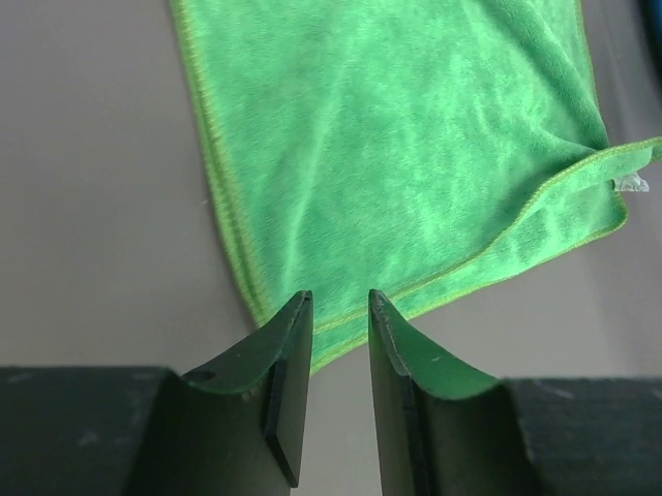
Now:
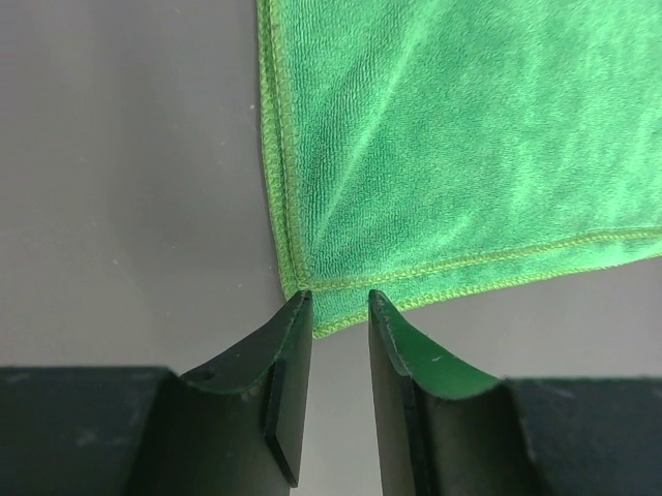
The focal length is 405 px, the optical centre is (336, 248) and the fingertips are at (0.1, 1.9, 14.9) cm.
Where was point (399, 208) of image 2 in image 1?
[340, 258]
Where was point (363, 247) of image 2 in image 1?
[320, 293]
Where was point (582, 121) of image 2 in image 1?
[457, 170]
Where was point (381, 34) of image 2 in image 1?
[297, 132]
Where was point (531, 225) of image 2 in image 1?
[445, 252]
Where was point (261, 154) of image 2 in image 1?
[220, 236]
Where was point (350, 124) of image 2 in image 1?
[287, 200]
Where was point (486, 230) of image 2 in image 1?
[413, 263]
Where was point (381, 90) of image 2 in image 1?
[305, 171]
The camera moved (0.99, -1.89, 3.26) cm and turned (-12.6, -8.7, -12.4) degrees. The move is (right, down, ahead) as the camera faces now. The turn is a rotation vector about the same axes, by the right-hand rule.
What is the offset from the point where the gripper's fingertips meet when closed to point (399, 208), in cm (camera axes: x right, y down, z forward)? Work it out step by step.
In image 1: (340, 258)
Lens distortion: small
Without the rotation = (340, 258) rotated by (12.6, 8.7, 12.4) degrees = (410, 175)
Disparity in y = 175 − 208 = -33 px
Pixels from centre = 175 − 248 = -73 px
Depth = (focal length × move down − pixels from centre × move ahead) / disparity = (405 × (-1.89) − (-73) × 3.26) / (-33) = (-765.45 − (-237.98)) / (-33) = -527.47 / (-33) = 16.0 cm
Right of the camera = (x − centre x) × depth / focal length = (399 − 336) × 16.0 / 405 = 2.5 cm
Down from the camera = (y − centre y) × depth / focal length = (208 − 248) × 16.0 / 405 = -1.6 cm
Offset = (right, down, depth) − fingertips = (2.5, -1.6, 16.0) − (0.1, 1.9, 14.9) = (2.4, -3.5, 1.1) cm
Would closing now pinch that exact spot? no
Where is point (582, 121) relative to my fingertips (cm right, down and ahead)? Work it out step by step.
In image 1: (457, 170)
Lens distortion: small, but the parallax is too slight for a reliable depth
Depth by eye ≈ 17.8 cm
Right of the camera ≈ 11.0 cm
Down from the camera ≈ -5.7 cm
Offset = (right, down, depth) − fingertips = (11.0, -5.7, 17.8) − (0.1, 1.9, 14.9) = (10.9, -7.6, 2.9) cm
Would closing now pinch that exact spot? no
